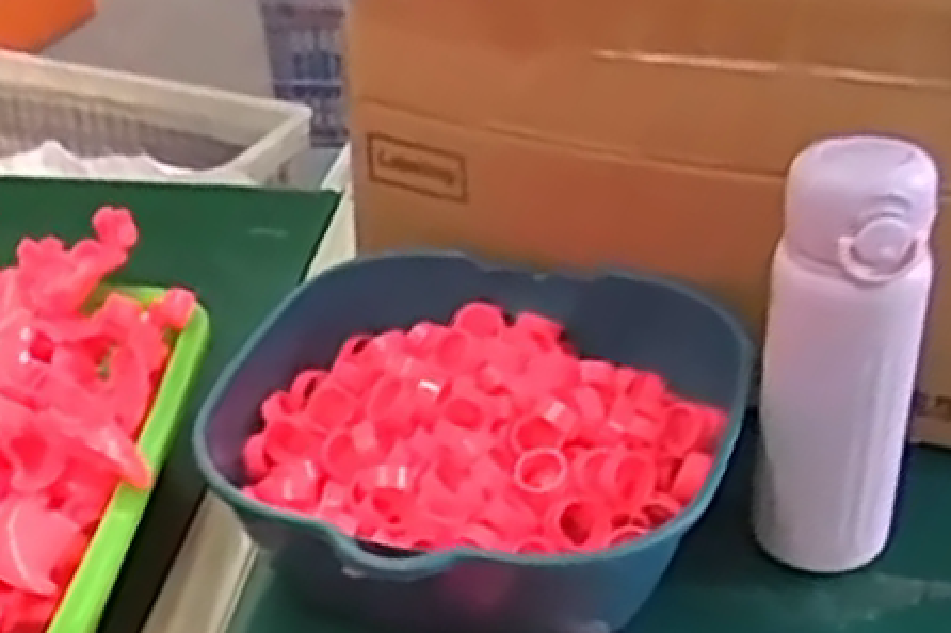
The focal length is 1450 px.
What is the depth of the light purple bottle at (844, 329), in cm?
67.3
